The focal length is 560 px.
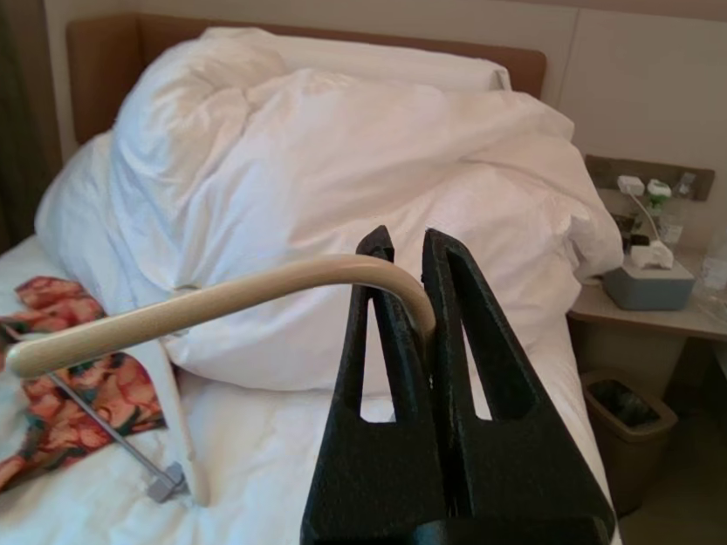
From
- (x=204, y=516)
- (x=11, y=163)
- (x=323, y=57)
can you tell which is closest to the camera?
(x=204, y=516)

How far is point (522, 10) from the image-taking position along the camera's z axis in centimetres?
140.4

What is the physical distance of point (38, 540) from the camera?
64.8cm

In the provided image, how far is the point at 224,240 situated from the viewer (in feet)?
2.79

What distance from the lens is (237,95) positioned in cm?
98.1

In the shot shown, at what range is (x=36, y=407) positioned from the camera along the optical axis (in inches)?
30.65

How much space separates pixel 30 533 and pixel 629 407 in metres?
1.28

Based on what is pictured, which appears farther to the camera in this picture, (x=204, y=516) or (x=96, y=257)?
(x=96, y=257)

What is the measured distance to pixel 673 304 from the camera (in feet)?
4.26

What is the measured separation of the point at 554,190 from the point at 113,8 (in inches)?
48.52

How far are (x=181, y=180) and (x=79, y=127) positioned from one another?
0.70m

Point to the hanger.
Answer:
(203, 306)

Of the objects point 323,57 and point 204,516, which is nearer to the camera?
point 204,516

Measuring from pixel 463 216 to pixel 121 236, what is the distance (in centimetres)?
55.3

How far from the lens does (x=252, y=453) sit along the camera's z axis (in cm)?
77.3

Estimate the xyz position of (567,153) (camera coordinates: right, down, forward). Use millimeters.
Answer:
(400, -233, 1096)

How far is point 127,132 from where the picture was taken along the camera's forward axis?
2.996ft

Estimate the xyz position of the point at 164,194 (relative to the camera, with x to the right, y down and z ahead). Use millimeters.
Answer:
(-307, -119, 875)
